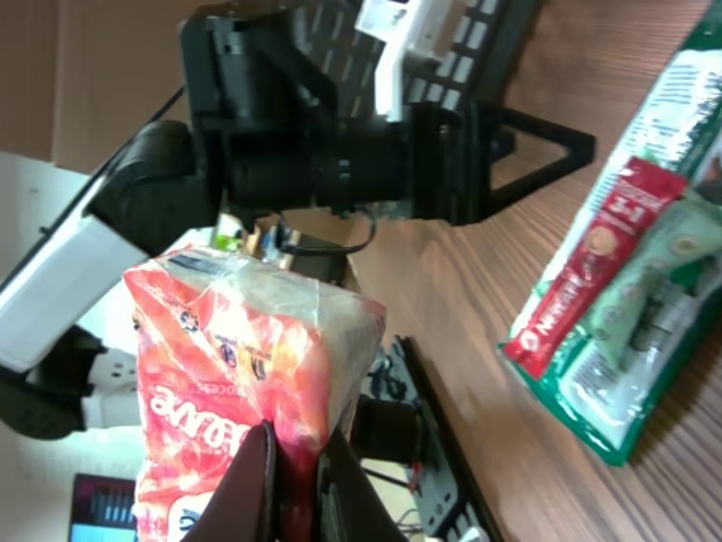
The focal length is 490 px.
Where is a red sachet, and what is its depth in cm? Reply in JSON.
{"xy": [649, 188], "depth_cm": 27.2}
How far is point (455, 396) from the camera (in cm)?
50.8
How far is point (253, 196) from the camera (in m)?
0.299
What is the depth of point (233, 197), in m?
0.301
